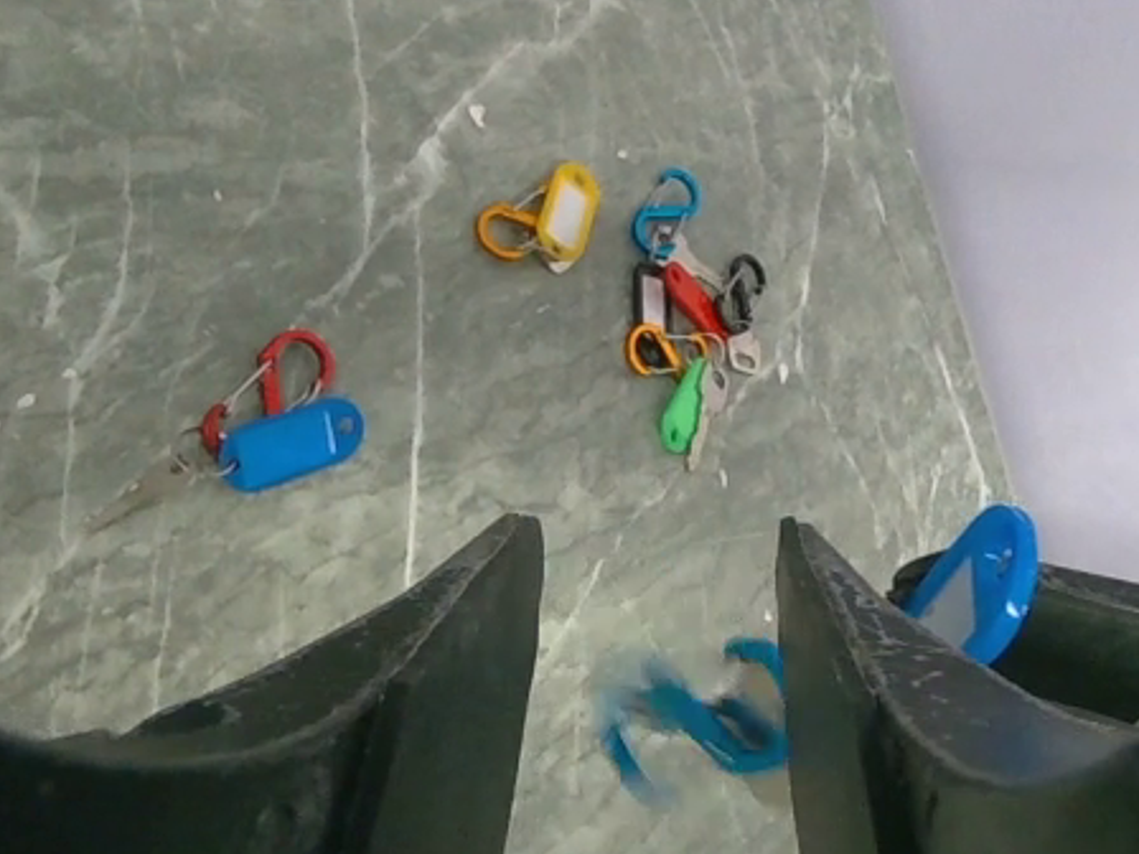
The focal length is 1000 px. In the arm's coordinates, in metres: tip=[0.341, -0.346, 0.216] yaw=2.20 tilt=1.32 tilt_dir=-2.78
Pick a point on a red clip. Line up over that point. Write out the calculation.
Red clip: at (687, 293)
Where the gripper would land: (707, 546)
Error right in the image ≈ 0.182 m (measured parallel to the ground, though from here the point appears left of the landing spot)
Error up in the image ≈ 0.175 m
Image right, in the arm's axes = (cos(yaw), sin(yaw)) = (cos(2.20), sin(2.20)) = (-0.589, 0.808)
Image up, in the arm's axes = (-sin(yaw), cos(yaw)) = (-0.808, -0.589)
Move = error right × image right + error up × image up = 0.182 × (-0.589, 0.808) + 0.175 × (-0.808, -0.589) = (-0.249, 0.044) m
Goal = tip + move = (0.341, -0.346) + (-0.249, 0.044) = (0.092, -0.302) m
Distance to move = √((-0.249)² + 0.044²) = 0.253 m
Lined up to begin with (within 0.02 m)? 0.253 ≥ 0.02, so no
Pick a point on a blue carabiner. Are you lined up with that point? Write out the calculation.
Blue carabiner: at (659, 222)
Where the gripper would land: (707, 546)
Error right in the image ≈ 0.164 m (measured parallel to the ground, though from here the point appears left of the landing spot)
Error up in the image ≈ 0.206 m
Image right, in the arm's axes = (cos(yaw), sin(yaw)) = (cos(2.20), sin(2.20)) = (-0.589, 0.808)
Image up, in the arm's axes = (-sin(yaw), cos(yaw)) = (-0.808, -0.589)
Move = error right × image right + error up × image up = 0.164 × (-0.589, 0.808) + 0.206 × (-0.808, -0.589) = (-0.263, 0.011) m
Goal = tip + move = (0.341, -0.346) + (-0.263, 0.011) = (0.078, -0.335) m
Distance to move = √((-0.263)² + 0.011²) = 0.263 m
Lined up (within 0.02 m)? 0.263 ≥ 0.02, so no
